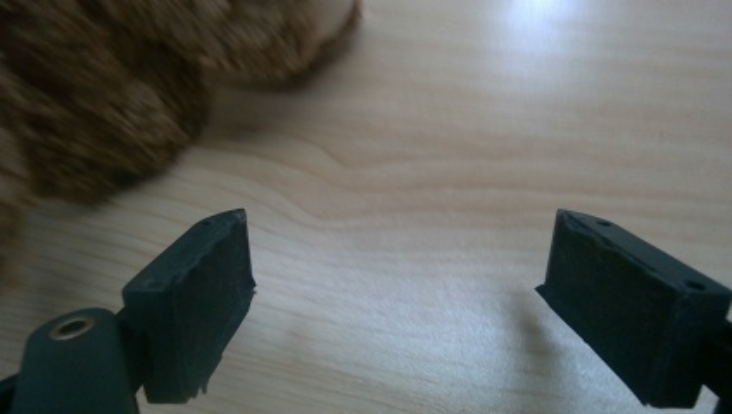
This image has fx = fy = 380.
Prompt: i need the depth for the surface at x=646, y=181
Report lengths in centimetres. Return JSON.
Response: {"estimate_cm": 13.0}

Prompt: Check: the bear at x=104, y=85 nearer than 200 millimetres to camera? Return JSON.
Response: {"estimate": true}

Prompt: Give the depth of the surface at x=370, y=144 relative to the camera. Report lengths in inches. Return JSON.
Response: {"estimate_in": 6.2}

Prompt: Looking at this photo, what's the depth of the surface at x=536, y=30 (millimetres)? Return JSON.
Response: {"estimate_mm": 185}

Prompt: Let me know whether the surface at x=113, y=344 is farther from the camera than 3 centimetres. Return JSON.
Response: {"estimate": true}

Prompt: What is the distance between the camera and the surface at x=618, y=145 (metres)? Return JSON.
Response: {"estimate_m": 0.140}

